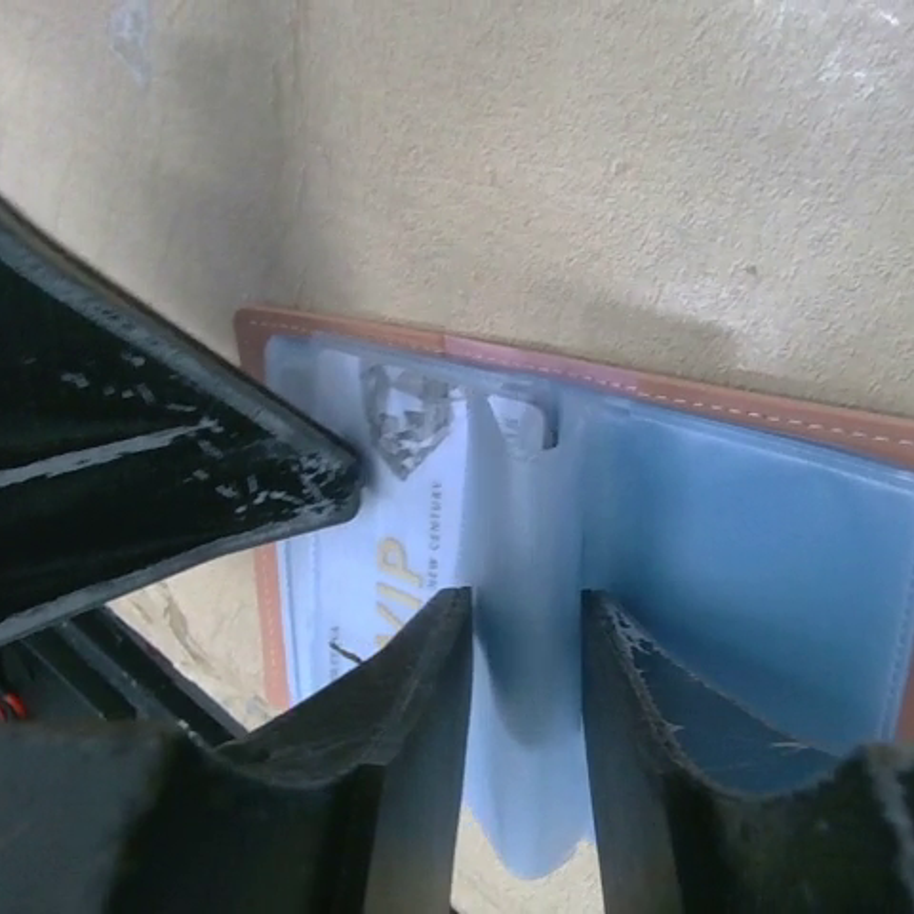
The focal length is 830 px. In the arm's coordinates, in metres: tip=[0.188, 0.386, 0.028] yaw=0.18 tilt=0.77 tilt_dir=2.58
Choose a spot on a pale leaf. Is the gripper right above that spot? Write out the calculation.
Pale leaf: pixel (530, 515)
Where the gripper would land: (522, 614)
Error right in the picture ≈ 0.003 m
Error up in the picture ≈ 0.020 m
Picture right, in the arm's axes = (cos(yaw), sin(yaw)) = (cos(0.18), sin(0.18)) = (0.984, 0.179)
Picture up, in the arm's axes = (-sin(yaw), cos(yaw)) = (-0.179, 0.984)
Move = error right × picture right + error up × picture up = 0.003 × (0.984, 0.179) + 0.020 × (-0.179, 0.984) = (-0.001, 0.020) m
Target = tip + move = (0.188, 0.386) + (-0.001, 0.020) = (0.187, 0.406) m
Distance to move = √((-0.001)² + 0.020²) = 0.02002 m
Lined up (within 0.02 m)? 0.02002 ≥ 0.02, so no
